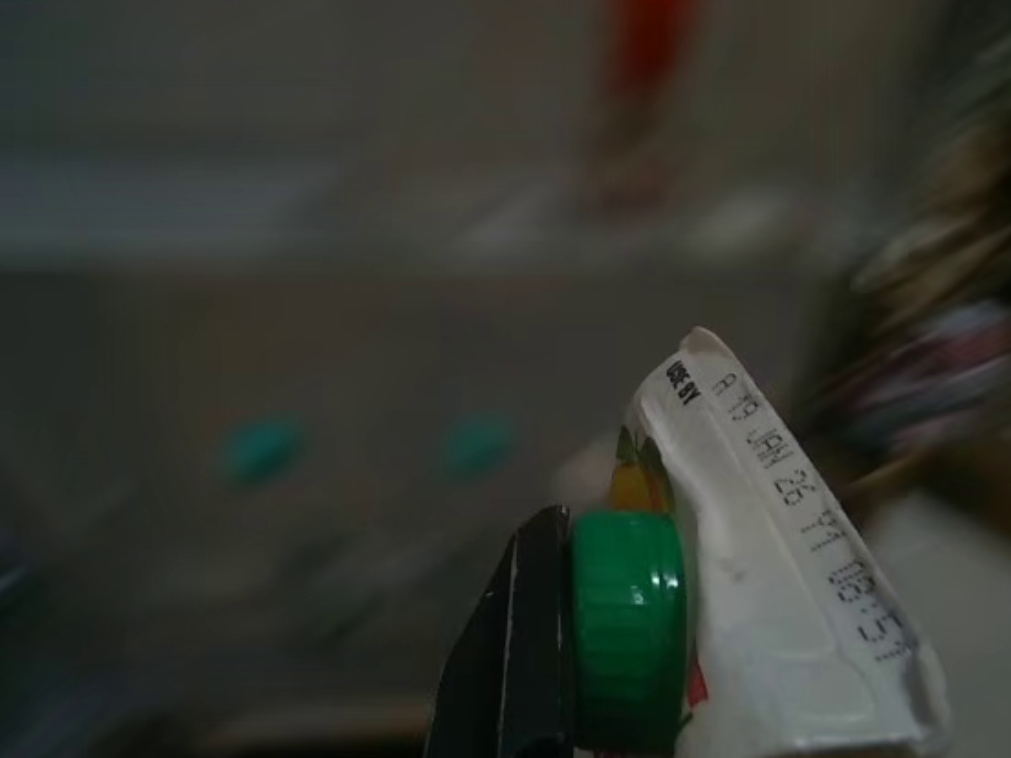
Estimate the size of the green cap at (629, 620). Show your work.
True size ≈ 2.6 cm
Edge pixels: (629, 513), (629, 751)
Apparent size = 751 - 513 = 238 px
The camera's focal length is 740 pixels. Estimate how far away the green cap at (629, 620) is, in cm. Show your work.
Distance = focal length × true size / apparent size = 740 × 2.6 / 238 = 8.1 cm
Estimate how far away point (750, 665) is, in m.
0.070
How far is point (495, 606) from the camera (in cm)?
8.3
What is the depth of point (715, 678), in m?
0.071
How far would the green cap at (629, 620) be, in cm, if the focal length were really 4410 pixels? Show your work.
Distance = focal length × true size / apparent size = 4410 × 2.6 / 238 = 48.2 cm
